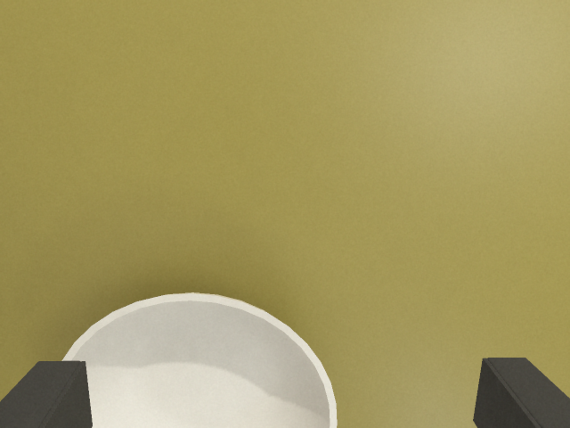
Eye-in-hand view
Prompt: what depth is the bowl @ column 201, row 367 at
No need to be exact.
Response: I'd estimate 23cm.

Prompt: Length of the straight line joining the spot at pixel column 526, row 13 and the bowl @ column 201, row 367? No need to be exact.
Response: 21cm

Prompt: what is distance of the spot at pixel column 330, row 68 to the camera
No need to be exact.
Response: The camera is 20cm from the spot at pixel column 330, row 68.

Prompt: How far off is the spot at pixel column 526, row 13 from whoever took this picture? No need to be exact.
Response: The spot at pixel column 526, row 13 sits about 19cm away.

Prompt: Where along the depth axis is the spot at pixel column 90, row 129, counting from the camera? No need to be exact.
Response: It's 20cm away.

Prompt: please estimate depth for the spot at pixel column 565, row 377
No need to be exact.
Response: Estimated at 24cm.

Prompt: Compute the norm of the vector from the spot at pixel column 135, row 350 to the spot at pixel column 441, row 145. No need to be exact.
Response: 17cm

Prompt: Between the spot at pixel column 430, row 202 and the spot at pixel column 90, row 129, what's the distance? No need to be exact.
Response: It comes to 15cm.

